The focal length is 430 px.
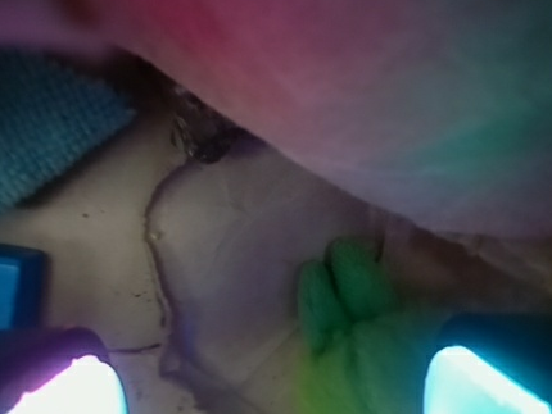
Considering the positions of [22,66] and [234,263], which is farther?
[234,263]

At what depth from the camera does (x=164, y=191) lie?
4.03 inches

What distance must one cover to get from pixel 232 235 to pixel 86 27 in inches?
2.21

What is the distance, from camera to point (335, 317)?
4.02 inches

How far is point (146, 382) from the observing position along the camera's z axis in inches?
4.15

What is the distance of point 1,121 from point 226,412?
0.280 ft

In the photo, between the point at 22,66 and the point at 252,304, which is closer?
the point at 22,66

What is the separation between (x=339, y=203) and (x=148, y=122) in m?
0.05

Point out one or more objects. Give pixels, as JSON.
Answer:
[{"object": "green animal", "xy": [366, 342]}]

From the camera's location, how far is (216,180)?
0.10 meters

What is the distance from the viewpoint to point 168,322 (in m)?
0.11

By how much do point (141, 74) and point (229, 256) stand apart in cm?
4.8

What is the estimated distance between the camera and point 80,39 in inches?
3.30

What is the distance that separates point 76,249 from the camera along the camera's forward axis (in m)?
0.10

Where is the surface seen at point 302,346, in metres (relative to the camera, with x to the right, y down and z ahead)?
(0.007, 0.036, 0.108)

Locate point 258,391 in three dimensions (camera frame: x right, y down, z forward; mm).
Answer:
(-4, 49, 110)

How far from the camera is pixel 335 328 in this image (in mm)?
102
